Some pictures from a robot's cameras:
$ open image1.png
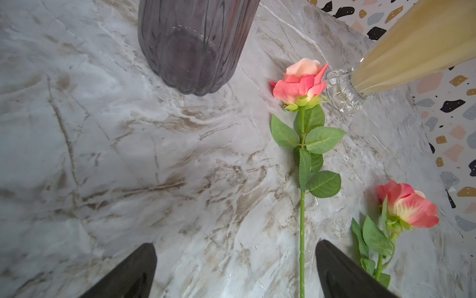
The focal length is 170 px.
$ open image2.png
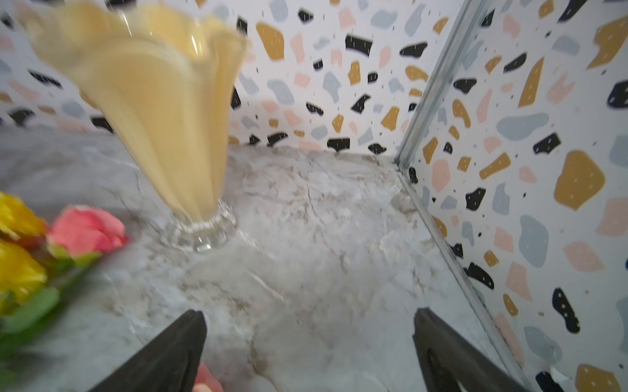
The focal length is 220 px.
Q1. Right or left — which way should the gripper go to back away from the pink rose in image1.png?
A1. left

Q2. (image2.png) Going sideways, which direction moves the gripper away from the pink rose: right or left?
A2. right

